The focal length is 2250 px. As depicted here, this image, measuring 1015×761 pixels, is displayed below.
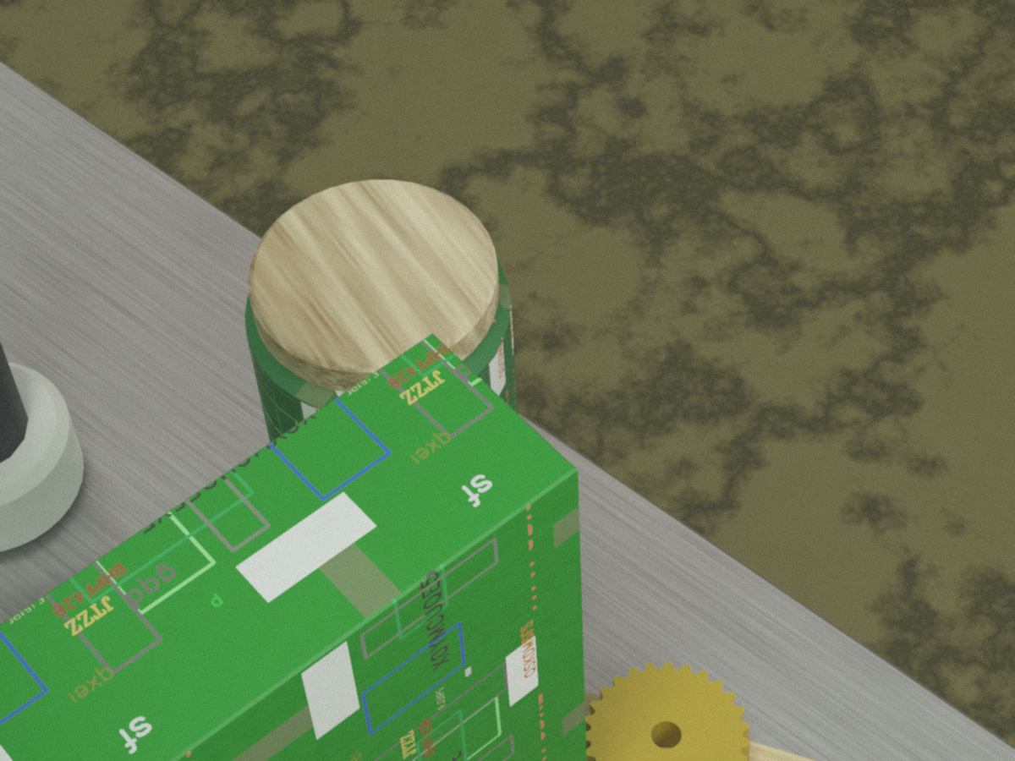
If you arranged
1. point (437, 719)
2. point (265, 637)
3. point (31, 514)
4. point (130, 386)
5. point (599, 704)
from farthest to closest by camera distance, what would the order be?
point (130, 386) → point (31, 514) → point (599, 704) → point (437, 719) → point (265, 637)

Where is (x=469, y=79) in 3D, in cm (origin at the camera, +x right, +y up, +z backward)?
(-3.3, 26.5, -197.6)

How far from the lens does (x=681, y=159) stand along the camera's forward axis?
6.261ft

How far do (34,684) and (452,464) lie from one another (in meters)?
0.118

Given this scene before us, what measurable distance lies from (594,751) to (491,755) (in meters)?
0.101

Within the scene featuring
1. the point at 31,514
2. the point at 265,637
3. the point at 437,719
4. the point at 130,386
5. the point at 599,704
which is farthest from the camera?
the point at 130,386

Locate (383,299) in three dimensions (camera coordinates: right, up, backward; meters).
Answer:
(-0.040, 0.026, -0.719)

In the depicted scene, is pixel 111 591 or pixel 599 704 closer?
pixel 111 591

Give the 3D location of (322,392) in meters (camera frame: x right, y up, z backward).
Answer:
(-0.059, -0.004, -0.718)

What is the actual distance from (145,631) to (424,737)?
0.098 metres

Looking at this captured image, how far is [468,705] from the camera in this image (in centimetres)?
62.1

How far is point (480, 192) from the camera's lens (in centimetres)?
189.6

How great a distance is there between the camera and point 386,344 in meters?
0.708

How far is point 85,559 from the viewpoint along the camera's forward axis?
825mm

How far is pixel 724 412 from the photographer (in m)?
1.748

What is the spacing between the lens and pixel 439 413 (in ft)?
1.929

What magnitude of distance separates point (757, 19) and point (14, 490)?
1.317 metres

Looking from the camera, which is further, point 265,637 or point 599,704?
point 599,704

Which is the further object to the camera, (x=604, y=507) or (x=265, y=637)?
(x=604, y=507)

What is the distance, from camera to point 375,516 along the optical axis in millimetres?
569

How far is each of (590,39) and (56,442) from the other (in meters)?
1.250

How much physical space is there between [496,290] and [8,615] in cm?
22.7

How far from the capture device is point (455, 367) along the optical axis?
597mm
